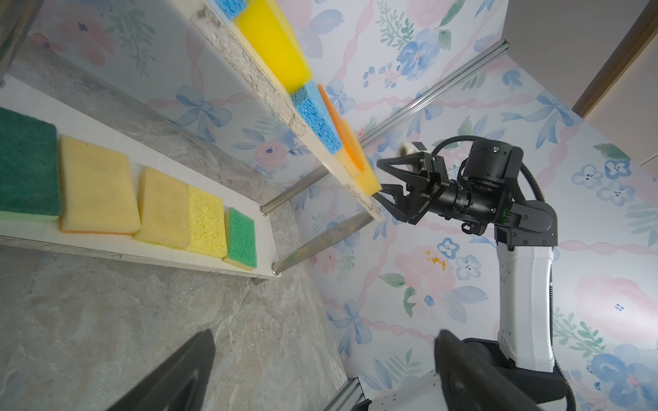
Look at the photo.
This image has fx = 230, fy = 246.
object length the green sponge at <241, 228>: 114 mm
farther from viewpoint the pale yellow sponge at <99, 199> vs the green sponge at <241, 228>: the green sponge
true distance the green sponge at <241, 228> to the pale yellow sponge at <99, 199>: 233 mm
